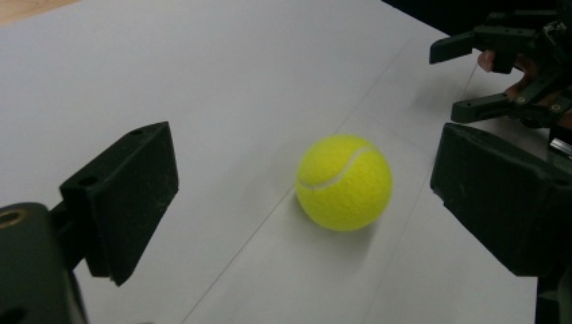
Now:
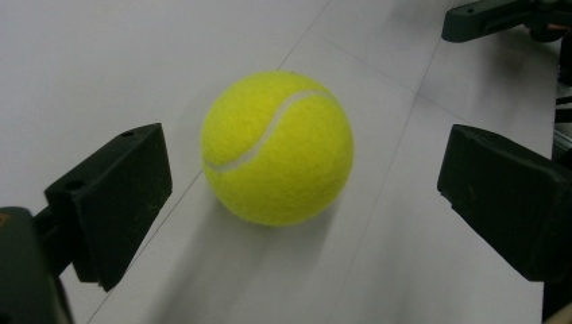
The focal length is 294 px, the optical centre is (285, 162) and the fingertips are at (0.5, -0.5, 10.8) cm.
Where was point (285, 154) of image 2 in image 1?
[355, 180]
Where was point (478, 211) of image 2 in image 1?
[468, 208]
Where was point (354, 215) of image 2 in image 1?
[388, 236]
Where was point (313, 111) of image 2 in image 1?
[371, 158]
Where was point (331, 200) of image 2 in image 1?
[378, 215]
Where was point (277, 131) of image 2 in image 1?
[352, 167]
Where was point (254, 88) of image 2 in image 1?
[337, 143]
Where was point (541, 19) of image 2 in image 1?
[518, 113]
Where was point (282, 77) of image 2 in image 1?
[353, 138]
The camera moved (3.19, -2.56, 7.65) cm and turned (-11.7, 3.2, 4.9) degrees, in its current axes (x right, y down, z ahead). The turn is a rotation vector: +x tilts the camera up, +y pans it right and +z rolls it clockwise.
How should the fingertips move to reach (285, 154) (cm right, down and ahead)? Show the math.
Same point in image 1: (355, 180)
Lens distortion: small
Corrected for the turn = (355, 180) rotated by (11.7, -3.2, -4.9) degrees = (337, 114)
Shift in x = 337 − 285 = 52 px
Pixels from centre = 337 − 285 = 52 px
Depth = (focal length × move right − pixels from centre × move ahead) / shift = (294 × 3.19 − 52 × 7.65) / 52 = (937.86 − 397.8) / 52 = 540.06 / 52 = 10.4 cm
Right of the camera = (x − centre x) × depth / focal length = (285 − 285) × 10.4 / 294 = 0.0 cm
Down from the camera = (y − centre y) × depth / focal length = (154 − 162) × 10.4 / 294 = -0.3 cm
From the fingertips = (right, down, depth) − fingertips = (0.0, -0.3, 10.4) − (0.5, -0.5, 10.8) = (-0.5, 0.2, -0.4) cm
Would the fingertips close on that exact spot? yes
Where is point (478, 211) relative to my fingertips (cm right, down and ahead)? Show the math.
Same point in image 1: (468, 208)
Lens distortion: small
Corrected for the turn = (468, 208) rotated by (11.7, -3.2, -4.9) degrees = (446, 133)
Shift in y = 133 − 211 = -78 px
Pixels from centre = 133 − 162 = -29 px
Depth = (focal length × move down − pixels from centre × move ahead) / shift = (294 × (-2.56) − (-29) × 7.65) / (-78) = (-752.64 − (-221.85)) / (-78) = -530.79 / (-78) = 6.8 cm
Right of the camera = (x − centre x) × depth / focal length = (478 − 285) × 6.8 / 294 = 4.5 cm
Down from the camera = (y − centre y) × depth / focal length = (211 − 162) × 6.8 / 294 = 1.1 cm
From the fingertips = (right, down, depth) − fingertips = (4.5, 1.1, 6.8) − (0.5, -0.5, 10.8) = (4.0, 1.6, -4.0) cm
Would the fingertips close on that exact spot? maybe
